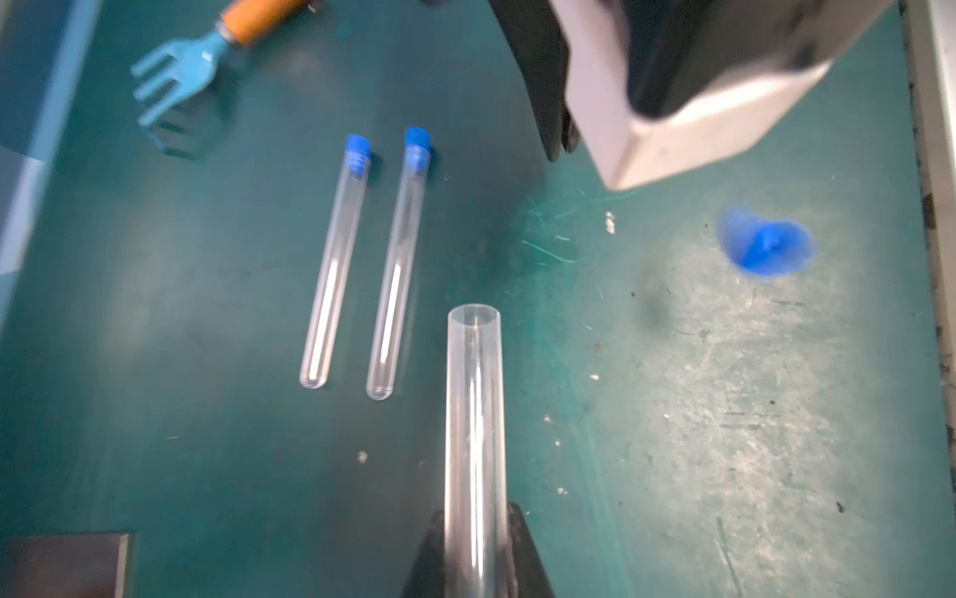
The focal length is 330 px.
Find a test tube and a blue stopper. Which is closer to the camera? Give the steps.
Test tube: at (353, 177), depth ≈ 22.5 cm
Blue stopper: at (772, 247), depth ≈ 15.5 cm
Depths: 15.5 < 22.5
Closer to the camera: blue stopper
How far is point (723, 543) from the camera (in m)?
0.142
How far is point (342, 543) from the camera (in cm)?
18.8
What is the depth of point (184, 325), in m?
0.250
